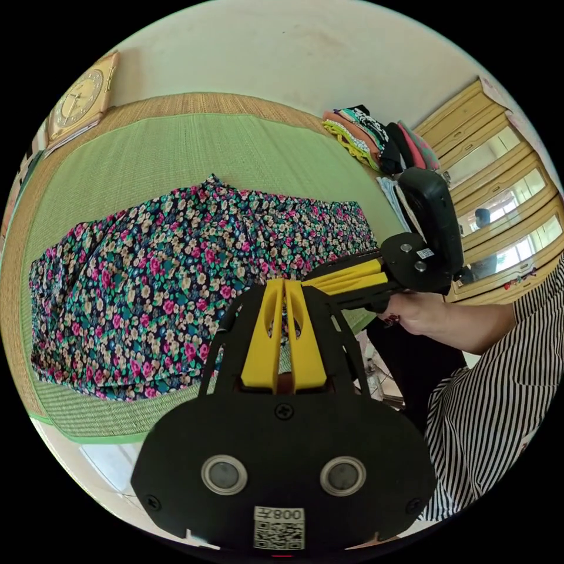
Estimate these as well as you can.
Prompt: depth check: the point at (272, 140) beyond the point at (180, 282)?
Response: yep

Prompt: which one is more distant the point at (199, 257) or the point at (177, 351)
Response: the point at (199, 257)

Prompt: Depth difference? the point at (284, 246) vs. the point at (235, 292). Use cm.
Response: roughly 6.0 centimetres

